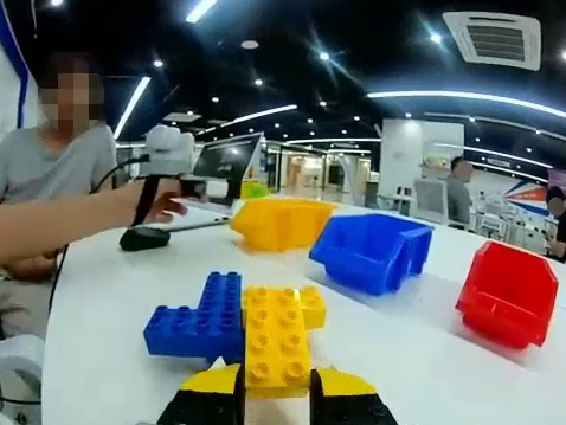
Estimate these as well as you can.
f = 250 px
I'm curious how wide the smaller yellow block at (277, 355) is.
Just about 3.1 cm.
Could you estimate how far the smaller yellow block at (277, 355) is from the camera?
It's 11.3 cm away.
